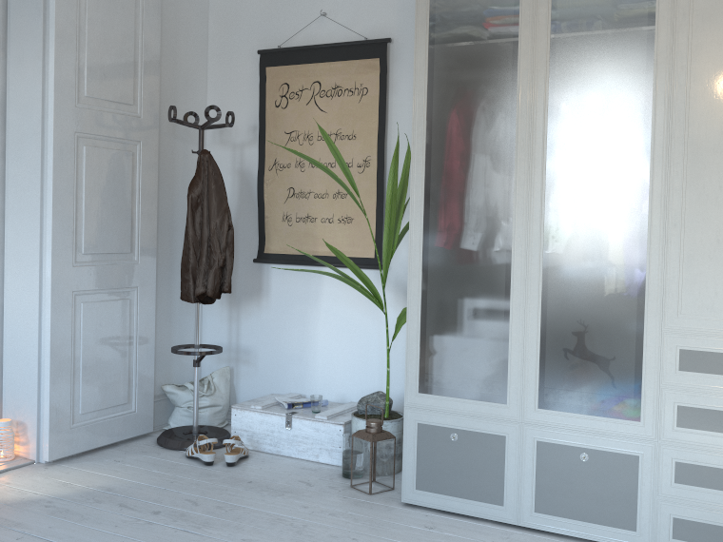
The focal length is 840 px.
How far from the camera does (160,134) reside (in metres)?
4.38

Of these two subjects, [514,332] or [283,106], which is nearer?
[514,332]

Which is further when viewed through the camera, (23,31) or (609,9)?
(609,9)

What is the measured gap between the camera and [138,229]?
4.16 metres

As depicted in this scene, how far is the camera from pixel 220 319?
4697 millimetres

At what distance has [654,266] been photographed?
2861 mm

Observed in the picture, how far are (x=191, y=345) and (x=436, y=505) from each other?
1638 millimetres

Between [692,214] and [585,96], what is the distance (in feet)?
10.5

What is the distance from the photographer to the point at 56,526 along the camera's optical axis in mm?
3034

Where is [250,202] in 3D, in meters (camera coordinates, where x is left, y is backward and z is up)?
(0.60, -4.57, 0.37)

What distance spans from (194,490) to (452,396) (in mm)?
2974

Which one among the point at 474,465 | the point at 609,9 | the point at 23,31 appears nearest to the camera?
the point at 474,465

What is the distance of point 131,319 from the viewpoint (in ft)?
13.6

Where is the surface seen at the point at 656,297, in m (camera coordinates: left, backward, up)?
(-1.00, -2.86, -0.09)

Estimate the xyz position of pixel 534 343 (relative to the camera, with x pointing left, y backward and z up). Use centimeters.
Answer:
(-63, -307, -26)

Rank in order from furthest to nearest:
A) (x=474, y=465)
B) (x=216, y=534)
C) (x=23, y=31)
(x=23, y=31) > (x=474, y=465) > (x=216, y=534)

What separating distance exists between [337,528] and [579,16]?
13.5 ft

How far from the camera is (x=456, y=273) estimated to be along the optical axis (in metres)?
6.19

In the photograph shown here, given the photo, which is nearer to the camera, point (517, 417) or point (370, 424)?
point (517, 417)

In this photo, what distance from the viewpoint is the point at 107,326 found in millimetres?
4005

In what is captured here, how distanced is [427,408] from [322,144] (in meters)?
1.62

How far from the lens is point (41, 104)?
12.2 ft

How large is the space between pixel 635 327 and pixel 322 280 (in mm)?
2157
